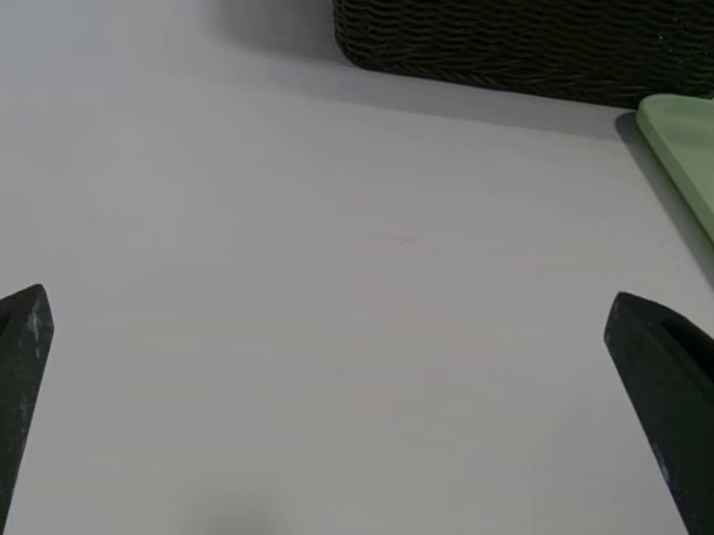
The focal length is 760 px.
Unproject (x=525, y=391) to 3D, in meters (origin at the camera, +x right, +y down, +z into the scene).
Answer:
(0.058, 0.044, 0.268)

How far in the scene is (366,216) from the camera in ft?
1.12

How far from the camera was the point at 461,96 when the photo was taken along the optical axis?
46.7cm

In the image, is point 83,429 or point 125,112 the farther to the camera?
point 125,112

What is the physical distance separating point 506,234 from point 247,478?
18.2 cm

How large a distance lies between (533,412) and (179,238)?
15.2 centimetres

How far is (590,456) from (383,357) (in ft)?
0.25

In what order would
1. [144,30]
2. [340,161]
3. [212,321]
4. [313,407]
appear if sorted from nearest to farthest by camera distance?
1. [313,407]
2. [212,321]
3. [340,161]
4. [144,30]

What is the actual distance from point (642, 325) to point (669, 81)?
16.11 inches

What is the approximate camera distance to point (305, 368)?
0.26 m

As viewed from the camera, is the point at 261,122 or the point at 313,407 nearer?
the point at 313,407

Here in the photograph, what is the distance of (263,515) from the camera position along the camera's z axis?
8.14 inches

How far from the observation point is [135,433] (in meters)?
0.22

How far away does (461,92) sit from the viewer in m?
0.47

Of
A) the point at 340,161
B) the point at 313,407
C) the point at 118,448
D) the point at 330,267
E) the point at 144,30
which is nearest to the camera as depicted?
the point at 118,448

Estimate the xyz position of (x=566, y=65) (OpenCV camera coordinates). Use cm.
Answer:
(12.2, -11.8, 47.1)

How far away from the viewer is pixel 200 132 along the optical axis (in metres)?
0.38

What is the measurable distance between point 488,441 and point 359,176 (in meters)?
0.16

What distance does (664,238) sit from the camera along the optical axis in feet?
1.22

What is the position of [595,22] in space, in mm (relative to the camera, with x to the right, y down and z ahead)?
(131, -135, 448)

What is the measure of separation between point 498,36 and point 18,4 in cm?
29.7

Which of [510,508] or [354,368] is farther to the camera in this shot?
[354,368]

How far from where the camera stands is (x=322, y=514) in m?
0.21
